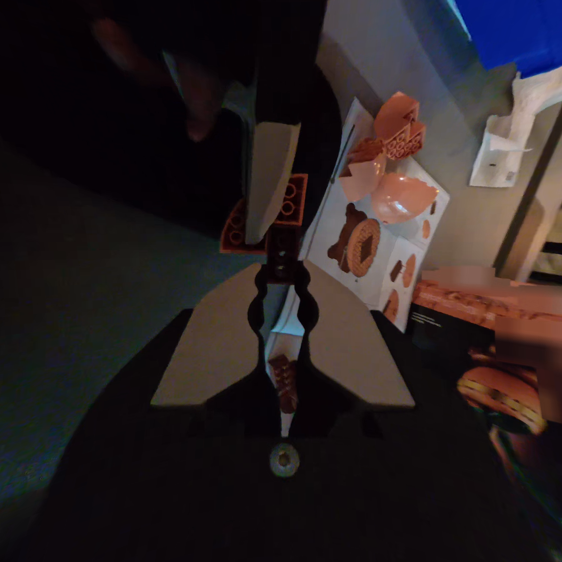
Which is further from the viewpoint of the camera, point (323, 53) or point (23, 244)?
point (323, 53)

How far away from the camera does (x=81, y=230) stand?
13.5 centimetres

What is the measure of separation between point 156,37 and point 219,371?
3.92 inches

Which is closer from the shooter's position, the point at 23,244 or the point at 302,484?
the point at 302,484

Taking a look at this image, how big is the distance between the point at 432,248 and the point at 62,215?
13.53 inches

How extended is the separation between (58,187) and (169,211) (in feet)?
0.163

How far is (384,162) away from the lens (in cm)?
18.5

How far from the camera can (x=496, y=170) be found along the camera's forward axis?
0.323 meters

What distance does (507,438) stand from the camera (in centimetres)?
21.4

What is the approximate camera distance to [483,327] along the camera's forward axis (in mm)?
245

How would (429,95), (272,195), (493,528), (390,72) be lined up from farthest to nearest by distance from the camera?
(429,95), (390,72), (272,195), (493,528)

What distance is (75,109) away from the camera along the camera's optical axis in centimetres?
11.5

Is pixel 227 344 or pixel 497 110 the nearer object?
pixel 227 344

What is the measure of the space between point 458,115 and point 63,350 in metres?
0.395

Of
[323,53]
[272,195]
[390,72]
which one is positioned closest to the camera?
[272,195]

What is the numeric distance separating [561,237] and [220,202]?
399.0 cm

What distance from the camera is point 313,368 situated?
2.78 inches

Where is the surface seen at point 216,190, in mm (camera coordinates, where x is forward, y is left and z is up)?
(154, 38, 53)

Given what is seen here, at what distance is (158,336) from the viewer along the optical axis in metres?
0.082

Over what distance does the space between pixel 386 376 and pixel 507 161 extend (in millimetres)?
412

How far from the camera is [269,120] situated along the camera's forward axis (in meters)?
0.082

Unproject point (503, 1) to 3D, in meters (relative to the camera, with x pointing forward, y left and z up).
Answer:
(0.198, -0.173, 0.216)

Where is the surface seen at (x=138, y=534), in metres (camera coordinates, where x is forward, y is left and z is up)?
(0.040, 0.023, -0.041)
